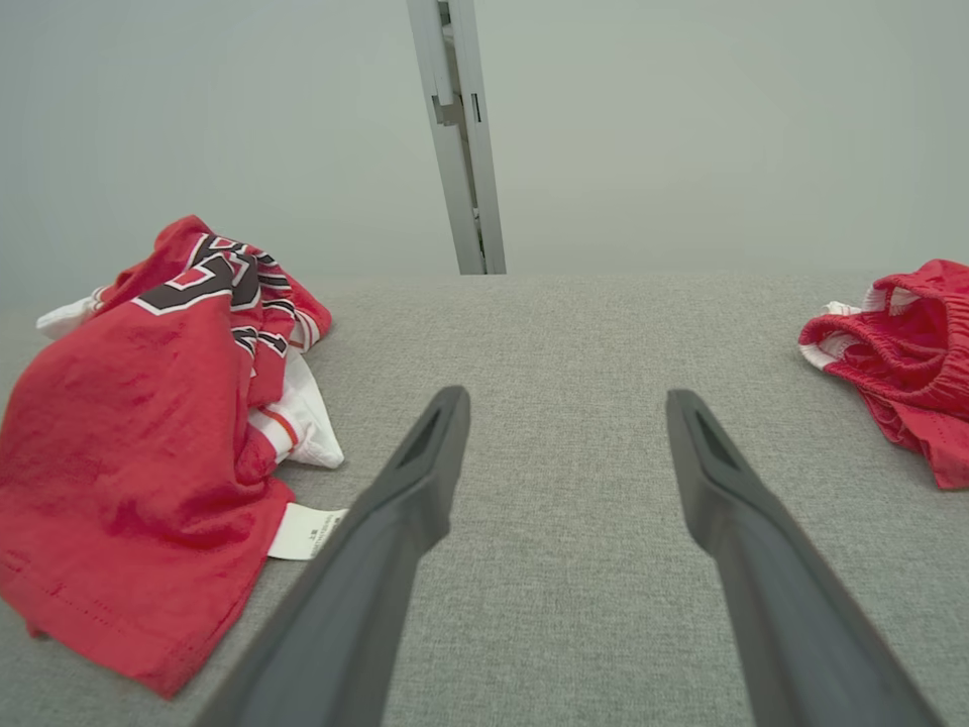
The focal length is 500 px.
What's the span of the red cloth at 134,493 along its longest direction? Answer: Roughly 21.3 cm.
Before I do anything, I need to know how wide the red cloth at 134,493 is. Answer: Roughly 13.7 cm.
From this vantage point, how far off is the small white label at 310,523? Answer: Roughly 23.0 cm.
